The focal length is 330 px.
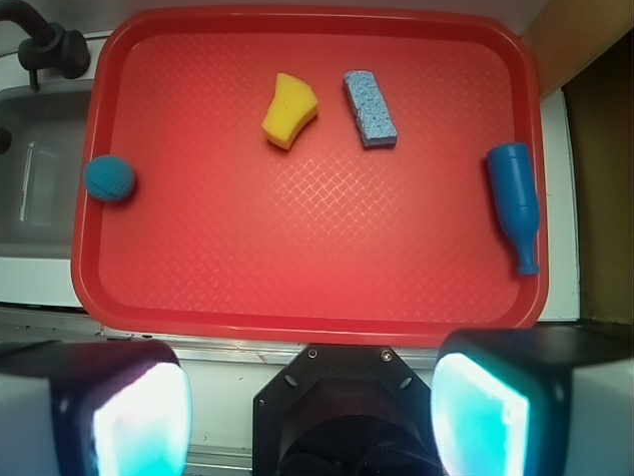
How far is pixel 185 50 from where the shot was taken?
30.4 cm

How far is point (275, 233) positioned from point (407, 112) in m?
0.164

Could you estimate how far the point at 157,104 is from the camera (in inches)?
11.71

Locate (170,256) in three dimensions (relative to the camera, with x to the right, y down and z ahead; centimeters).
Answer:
(-12.8, 1.6, 28.3)

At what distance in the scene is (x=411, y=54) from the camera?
12.30 inches

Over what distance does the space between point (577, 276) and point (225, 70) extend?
37.8 cm

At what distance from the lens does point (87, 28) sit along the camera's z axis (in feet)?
0.990

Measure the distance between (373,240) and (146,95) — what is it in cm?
25.0

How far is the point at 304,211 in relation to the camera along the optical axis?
0.292 m

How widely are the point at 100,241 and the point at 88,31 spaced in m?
0.220

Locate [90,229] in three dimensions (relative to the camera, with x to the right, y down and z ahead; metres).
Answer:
(-0.199, -0.007, 0.274)

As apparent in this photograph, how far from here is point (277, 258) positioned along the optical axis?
287 millimetres

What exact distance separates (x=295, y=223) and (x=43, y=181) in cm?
25.4

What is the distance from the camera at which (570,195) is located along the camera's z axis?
30.5cm

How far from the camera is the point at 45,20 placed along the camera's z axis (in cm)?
26.1

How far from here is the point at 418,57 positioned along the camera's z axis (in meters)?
0.312

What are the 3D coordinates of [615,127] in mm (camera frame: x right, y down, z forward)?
(256, -94, 266)

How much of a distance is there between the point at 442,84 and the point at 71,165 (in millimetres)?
363
